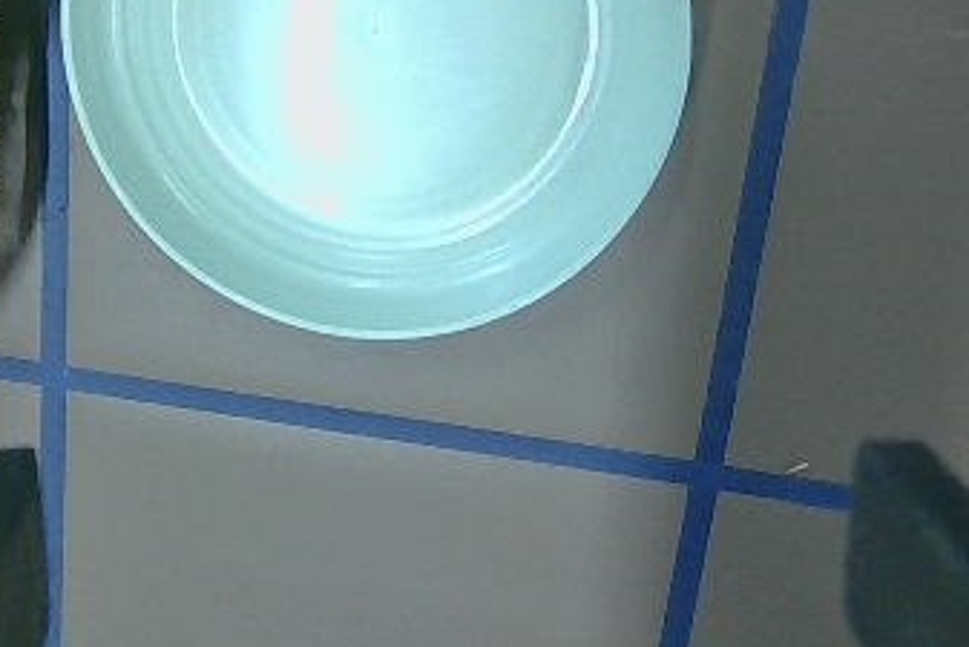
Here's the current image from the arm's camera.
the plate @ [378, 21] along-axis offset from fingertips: 28.2 cm
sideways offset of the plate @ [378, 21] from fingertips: Left: 0.8 cm
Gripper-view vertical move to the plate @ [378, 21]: Up
